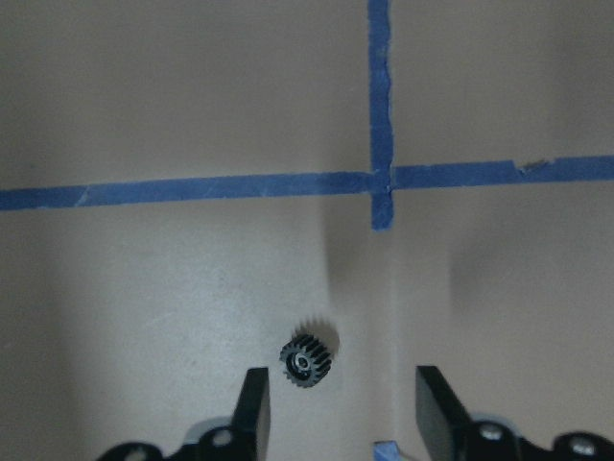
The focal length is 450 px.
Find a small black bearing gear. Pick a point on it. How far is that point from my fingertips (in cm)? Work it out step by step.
Where the fingertips would meet: pixel (341, 391), depth: about 16.0 cm
Small black bearing gear: pixel (308, 362), depth: about 20.2 cm
Ahead = object depth - fingertip depth = 20.2 - 16.0 = 4.2 cm
Right of the fingertips: about -1.2 cm
Down from the fingertips: about 0.2 cm
Straight-line distance = sqrt(ahead^2 + right^2 + down^2) = sqrt(4.2^2 + (-1.2)^2 + 0.2^2) = 4.4 cm
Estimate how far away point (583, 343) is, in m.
0.195
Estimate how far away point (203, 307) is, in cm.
21.2
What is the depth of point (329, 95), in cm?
19.1
